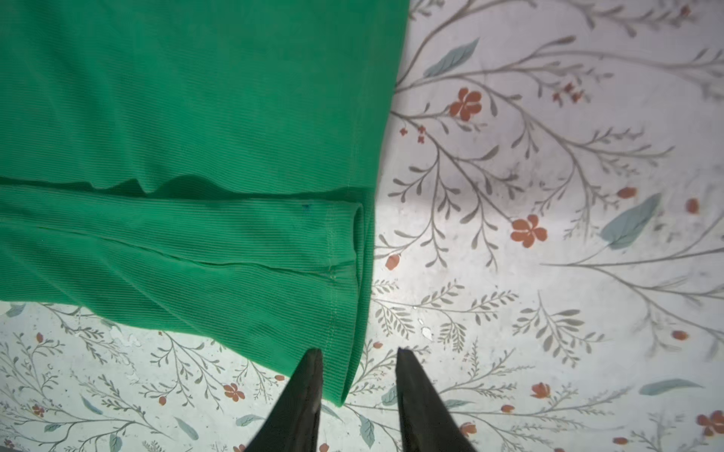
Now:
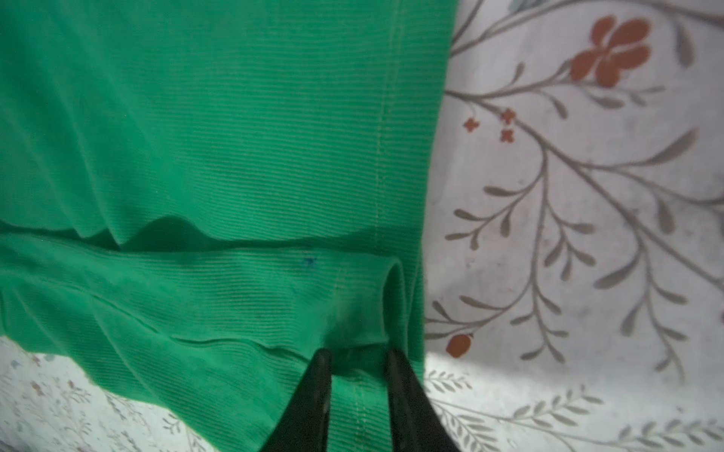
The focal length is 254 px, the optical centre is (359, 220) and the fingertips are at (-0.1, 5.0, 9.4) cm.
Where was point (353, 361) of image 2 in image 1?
[333, 273]
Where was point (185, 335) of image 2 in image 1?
[208, 259]
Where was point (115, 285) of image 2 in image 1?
[134, 227]
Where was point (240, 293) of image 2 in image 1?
[253, 229]
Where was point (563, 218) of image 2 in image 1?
[446, 185]
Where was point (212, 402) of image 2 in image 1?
[221, 312]
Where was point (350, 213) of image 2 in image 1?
[332, 177]
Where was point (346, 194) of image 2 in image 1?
[331, 165]
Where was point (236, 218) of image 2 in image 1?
[253, 176]
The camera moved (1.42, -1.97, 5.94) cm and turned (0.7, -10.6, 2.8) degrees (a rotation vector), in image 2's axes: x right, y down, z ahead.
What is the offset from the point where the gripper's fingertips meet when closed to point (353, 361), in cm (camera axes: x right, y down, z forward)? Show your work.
Same point in image 1: (333, 273)
Lens distortion: small
Corrected for the turn = (333, 273) rotated by (-0.7, 10.6, -2.8) degrees = (383, 276)
Disparity in y = 276 - 361 = -85 px
Pixels from centre = 276 - 220 = 56 px
Depth = (focal length * move down - pixels from centre * move ahead) / disparity = (254 * (-1.97) - 56 * 5.94) / (-85) = (-500.38 - 332.64) / (-85) = -833.02 / (-85) = 9.8 cm
Right of the camera ≈ -0.3 cm
Down from the camera ≈ 5.1 cm
From the fingertips = (right, down, depth) - fingertips = (-0.3, 5.1, 9.8) - (-0.1, 5.0, 9.4) = (-0.2, 0.1, 0.4) cm
Would the fingertips close on that exact spot? yes
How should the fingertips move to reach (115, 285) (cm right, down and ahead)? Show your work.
Same point in image 1: (134, 227)
Lens distortion: small
Corrected for the turn = (134, 227) rotated by (-0.7, 10.6, -2.8) degrees = (207, 238)
Disparity in x = 207 - 115 = 92 px
Pixels from centre = 207 - 359 = -152 px
Depth = (focal length * move right - pixels from centre * move ahead) / disparity = (254 * 1.42 - (-152) * 5.94) / 92 = (360.68 - (-902.88)) / 92 = 1263.56 / 92 = 13.7 cm
Right of the camera ≈ -13.3 cm
Down from the camera ≈ 3.3 cm
From the fingertips = (right, down, depth) - fingertips = (-13.3, 3.3, 13.7) - (-0.1, 5.0, 9.4) = (-13.2, -1.7, 4.3) cm
Would the fingertips close on that exact spot? no
